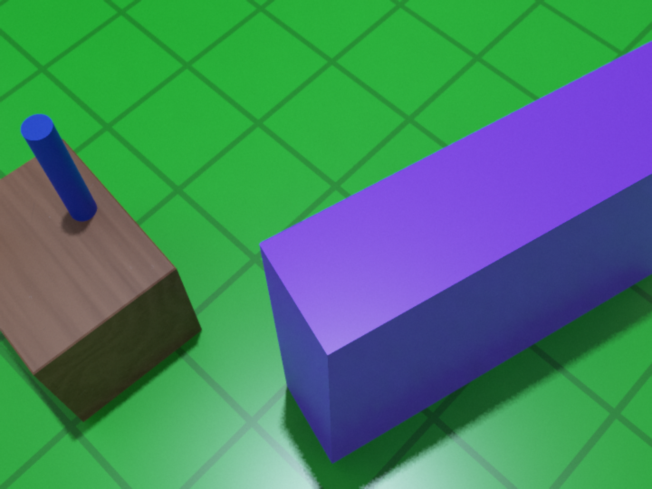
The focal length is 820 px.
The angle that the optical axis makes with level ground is 63°.
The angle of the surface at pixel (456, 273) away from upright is 90°.
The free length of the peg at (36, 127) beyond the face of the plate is 45 mm.
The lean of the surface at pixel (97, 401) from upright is 0°.
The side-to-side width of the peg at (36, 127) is 9 mm.
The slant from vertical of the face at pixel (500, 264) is 0°.
